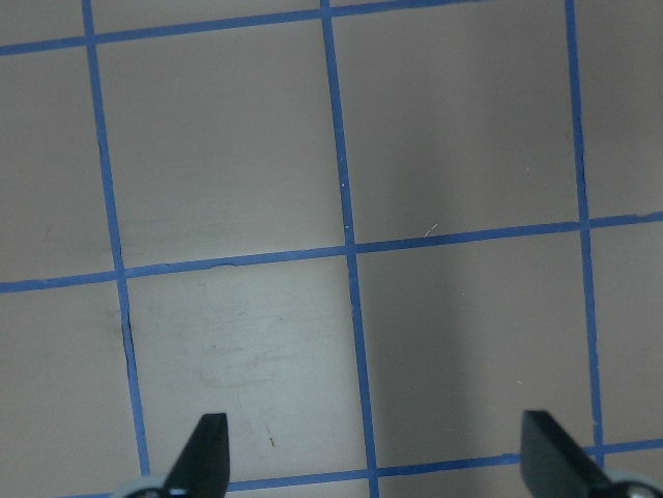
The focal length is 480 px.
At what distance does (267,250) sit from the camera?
1.623ft

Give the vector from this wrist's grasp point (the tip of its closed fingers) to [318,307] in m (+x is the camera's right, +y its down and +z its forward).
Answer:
(-0.030, 0.003, 0.337)

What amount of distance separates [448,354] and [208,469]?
0.41 m

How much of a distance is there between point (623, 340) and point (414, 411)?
22.8cm

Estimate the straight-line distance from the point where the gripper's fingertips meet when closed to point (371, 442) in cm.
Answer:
37.5

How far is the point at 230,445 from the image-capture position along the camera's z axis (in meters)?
0.51

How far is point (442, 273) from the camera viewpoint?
494 millimetres

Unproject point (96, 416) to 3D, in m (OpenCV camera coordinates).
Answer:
(-0.253, 0.178, 0.506)

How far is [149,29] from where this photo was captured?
48.3 cm

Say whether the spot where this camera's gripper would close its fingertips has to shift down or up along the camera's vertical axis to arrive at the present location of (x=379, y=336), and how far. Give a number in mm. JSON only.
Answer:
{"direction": "down", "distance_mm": 33}

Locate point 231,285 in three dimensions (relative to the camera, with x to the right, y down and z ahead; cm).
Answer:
(-10.8, 3.9, 49.7)

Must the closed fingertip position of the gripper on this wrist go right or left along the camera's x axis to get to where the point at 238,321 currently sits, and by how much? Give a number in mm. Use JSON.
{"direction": "left", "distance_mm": 113}

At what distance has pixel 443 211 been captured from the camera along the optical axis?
491mm

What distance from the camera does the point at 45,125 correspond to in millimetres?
489

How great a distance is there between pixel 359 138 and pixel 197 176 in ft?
0.56

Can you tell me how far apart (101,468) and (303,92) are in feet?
1.47

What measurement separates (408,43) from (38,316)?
475 mm

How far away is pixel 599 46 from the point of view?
480mm

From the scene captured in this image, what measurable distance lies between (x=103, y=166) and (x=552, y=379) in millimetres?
514

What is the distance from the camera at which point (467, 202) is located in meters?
0.49

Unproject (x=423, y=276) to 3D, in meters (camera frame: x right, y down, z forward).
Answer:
(0.090, 0.029, 0.494)

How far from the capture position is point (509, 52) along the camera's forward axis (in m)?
0.48
